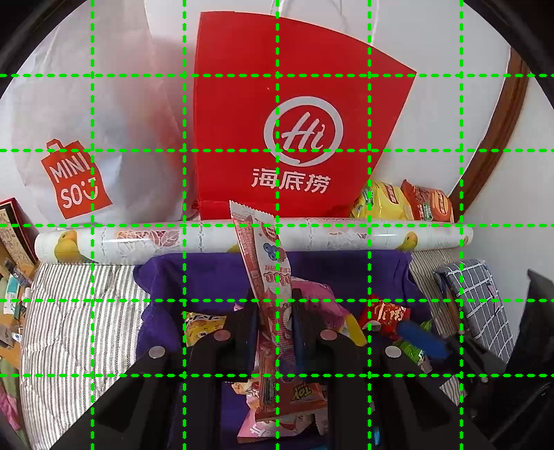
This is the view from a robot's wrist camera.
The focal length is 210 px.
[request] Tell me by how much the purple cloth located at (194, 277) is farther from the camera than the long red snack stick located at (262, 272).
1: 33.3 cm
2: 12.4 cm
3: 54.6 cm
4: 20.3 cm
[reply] 2
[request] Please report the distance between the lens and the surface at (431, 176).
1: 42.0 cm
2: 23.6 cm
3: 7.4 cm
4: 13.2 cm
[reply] 1
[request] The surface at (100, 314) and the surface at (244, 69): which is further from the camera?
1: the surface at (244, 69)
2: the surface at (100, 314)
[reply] 2
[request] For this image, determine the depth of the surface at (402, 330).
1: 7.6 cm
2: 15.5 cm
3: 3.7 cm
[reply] 2
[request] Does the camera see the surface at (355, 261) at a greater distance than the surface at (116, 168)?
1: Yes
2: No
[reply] 1
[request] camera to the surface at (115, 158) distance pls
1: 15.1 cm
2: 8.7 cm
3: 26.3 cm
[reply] 1
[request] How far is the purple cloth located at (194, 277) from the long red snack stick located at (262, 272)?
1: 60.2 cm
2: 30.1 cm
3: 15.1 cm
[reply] 3
